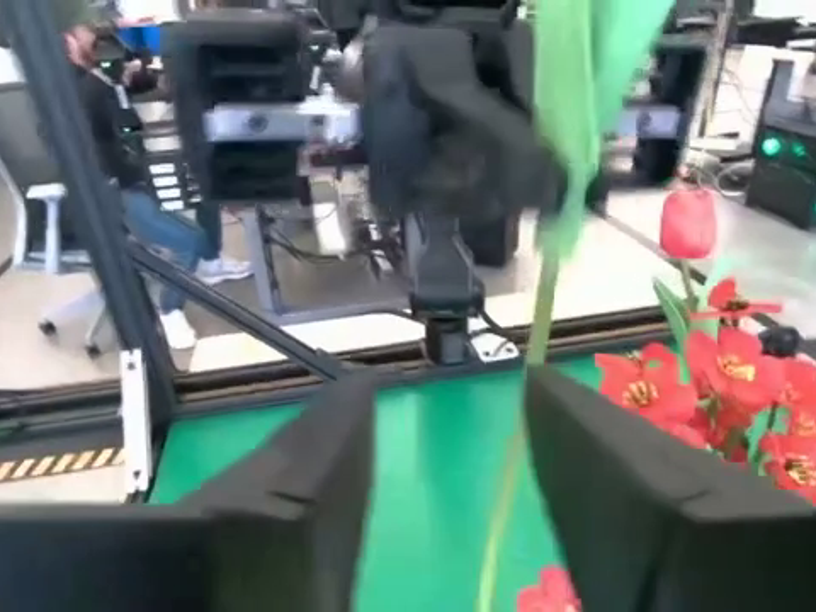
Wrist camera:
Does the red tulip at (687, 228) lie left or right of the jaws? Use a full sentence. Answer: To grasp the red tulip at (687, 228), the jaws have to slide right.
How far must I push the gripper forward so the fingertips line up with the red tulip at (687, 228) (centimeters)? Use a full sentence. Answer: The remaining forward travel before the fingers are even with the red tulip at (687, 228) is 12.4 centimeters.
